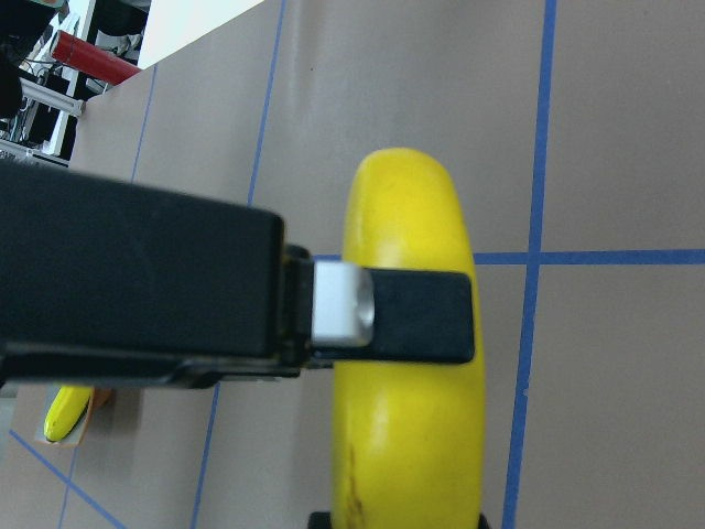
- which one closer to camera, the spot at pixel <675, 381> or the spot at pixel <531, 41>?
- the spot at pixel <675, 381>
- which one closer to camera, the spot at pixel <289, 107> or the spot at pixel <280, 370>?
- the spot at pixel <280, 370>
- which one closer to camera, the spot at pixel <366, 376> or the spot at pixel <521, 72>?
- the spot at pixel <366, 376>
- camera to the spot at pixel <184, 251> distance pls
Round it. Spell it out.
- nine centimetres
